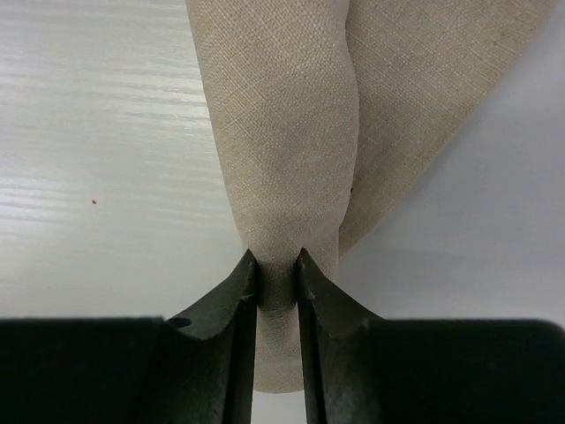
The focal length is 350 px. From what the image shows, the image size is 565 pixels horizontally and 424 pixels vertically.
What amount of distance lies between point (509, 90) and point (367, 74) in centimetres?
5.3

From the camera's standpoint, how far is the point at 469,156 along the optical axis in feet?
0.454

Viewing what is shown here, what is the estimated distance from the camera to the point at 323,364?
7.6 cm

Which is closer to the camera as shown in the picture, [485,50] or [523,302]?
[485,50]

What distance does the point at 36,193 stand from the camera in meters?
0.170

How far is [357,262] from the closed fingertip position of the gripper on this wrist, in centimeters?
4.3

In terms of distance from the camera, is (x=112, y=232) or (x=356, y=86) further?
(x=112, y=232)

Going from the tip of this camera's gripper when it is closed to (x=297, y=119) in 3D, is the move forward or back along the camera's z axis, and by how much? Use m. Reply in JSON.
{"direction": "back", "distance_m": 0.030}

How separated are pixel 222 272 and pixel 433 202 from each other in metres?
0.107

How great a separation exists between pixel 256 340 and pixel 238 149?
0.081 meters

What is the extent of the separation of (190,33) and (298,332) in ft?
0.425

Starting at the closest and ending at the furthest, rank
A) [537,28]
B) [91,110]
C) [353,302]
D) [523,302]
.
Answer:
[353,302]
[537,28]
[91,110]
[523,302]

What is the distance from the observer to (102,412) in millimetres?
30

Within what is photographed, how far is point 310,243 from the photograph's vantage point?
5.38 inches

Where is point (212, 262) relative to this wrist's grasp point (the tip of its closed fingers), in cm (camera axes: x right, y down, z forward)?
(-3.3, 0.5, 2.8)

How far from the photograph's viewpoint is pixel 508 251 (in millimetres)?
156

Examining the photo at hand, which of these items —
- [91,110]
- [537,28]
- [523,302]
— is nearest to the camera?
[537,28]

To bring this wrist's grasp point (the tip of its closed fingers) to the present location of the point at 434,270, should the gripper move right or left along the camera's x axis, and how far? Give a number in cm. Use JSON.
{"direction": "right", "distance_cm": 7.6}

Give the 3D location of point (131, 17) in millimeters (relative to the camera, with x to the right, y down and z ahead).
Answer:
(-56, -74, 129)

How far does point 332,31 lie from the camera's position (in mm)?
111

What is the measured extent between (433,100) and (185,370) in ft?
0.405

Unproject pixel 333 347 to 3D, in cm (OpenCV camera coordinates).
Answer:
(0.9, 2.4, 6.1)

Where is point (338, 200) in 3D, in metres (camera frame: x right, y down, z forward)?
(0.022, -0.005, 0.133)

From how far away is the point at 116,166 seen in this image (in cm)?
15.8

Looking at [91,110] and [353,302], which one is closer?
[353,302]

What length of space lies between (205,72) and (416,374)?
0.386ft

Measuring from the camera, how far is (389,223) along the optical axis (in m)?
0.156
